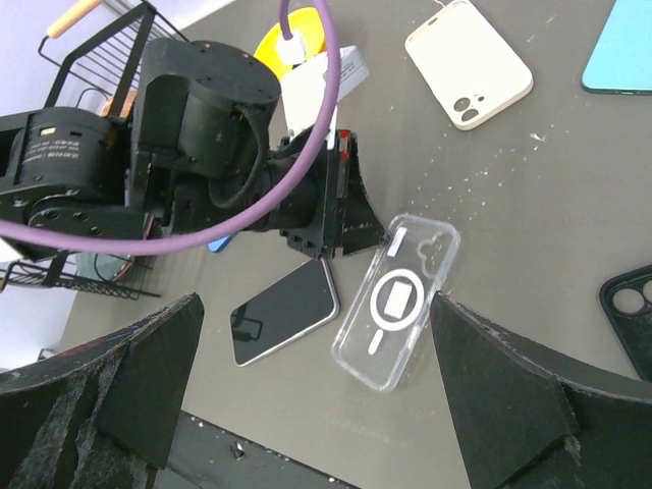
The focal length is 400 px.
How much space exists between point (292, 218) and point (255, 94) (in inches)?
4.18

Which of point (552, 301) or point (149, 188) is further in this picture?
point (552, 301)

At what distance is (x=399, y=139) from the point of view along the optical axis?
42.1 centimetres

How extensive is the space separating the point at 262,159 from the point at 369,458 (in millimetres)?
262

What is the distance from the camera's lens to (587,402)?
0.206ft

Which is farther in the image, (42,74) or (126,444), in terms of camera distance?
(42,74)

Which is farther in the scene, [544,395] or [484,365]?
[484,365]

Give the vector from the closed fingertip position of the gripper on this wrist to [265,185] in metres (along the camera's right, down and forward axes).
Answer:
(-0.036, -0.061, 0.116)

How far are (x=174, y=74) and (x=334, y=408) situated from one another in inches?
11.92

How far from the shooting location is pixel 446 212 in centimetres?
36.4

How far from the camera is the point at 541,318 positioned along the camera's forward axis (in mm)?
292

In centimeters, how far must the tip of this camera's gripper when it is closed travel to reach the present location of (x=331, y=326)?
25.6

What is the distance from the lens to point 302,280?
43.0 cm

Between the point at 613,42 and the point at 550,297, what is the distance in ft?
0.705

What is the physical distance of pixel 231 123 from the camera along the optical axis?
203mm

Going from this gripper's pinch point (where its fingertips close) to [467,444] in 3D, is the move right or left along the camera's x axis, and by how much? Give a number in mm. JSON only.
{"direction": "right", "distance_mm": 44}

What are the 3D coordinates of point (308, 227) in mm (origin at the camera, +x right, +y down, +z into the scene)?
(-14, -15, 307)

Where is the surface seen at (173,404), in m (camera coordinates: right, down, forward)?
(-0.046, 0.048, 0.120)

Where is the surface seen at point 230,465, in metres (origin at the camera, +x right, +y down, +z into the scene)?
(-0.099, 0.227, 0.413)

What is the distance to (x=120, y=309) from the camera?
25.35 inches

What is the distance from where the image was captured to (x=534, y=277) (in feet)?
0.995

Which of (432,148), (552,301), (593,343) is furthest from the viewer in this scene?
(432,148)

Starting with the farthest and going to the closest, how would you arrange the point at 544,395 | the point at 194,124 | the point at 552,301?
the point at 552,301, the point at 194,124, the point at 544,395

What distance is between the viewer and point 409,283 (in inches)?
14.29

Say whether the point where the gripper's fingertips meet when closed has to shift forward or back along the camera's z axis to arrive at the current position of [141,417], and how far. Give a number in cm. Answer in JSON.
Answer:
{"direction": "back", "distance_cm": 5.1}

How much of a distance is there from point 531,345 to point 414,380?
252 millimetres

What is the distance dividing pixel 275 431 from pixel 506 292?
0.258m
